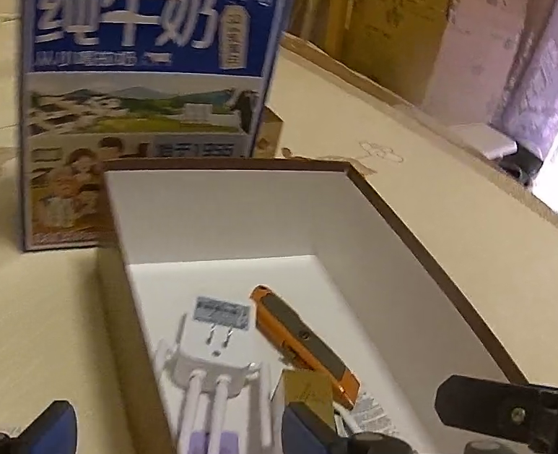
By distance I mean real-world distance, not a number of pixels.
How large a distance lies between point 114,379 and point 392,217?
275 mm

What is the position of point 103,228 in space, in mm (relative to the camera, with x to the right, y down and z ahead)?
(-143, 0, 426)

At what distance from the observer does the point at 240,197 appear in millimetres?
505

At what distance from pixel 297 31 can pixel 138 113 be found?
44.56 inches

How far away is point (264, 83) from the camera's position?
1.595ft

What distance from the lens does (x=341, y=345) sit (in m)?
0.49

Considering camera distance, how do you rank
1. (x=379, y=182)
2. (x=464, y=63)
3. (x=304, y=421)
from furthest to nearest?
(x=464, y=63) > (x=379, y=182) > (x=304, y=421)

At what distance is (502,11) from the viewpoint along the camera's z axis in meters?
1.17

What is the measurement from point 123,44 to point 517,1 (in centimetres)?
117.3

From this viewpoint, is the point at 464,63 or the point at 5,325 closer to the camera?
the point at 5,325

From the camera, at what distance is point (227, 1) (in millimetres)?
423

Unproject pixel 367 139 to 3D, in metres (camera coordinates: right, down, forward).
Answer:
(0.153, -0.149, 0.913)

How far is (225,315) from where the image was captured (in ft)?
1.42

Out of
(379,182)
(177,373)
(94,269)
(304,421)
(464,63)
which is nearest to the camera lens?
(304,421)

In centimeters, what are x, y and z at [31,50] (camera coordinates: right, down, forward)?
(-18.7, -14.3, 37.5)

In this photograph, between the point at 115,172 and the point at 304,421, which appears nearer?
the point at 304,421

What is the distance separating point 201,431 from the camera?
374 mm

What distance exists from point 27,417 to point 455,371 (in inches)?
12.92

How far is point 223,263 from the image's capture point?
1.776ft

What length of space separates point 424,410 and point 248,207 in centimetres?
24.7

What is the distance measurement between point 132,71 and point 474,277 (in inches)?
18.74

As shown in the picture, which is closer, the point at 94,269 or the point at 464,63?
the point at 94,269

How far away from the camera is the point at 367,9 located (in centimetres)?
118.5
